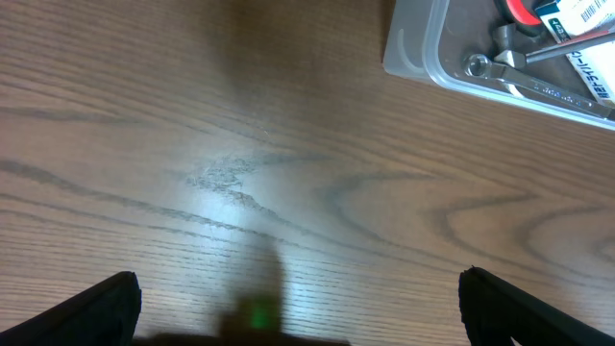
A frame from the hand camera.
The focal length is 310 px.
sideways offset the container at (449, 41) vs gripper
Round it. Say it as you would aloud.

right: eleven centimetres

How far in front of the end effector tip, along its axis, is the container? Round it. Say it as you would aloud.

twenty-one centimetres

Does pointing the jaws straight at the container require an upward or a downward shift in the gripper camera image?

up

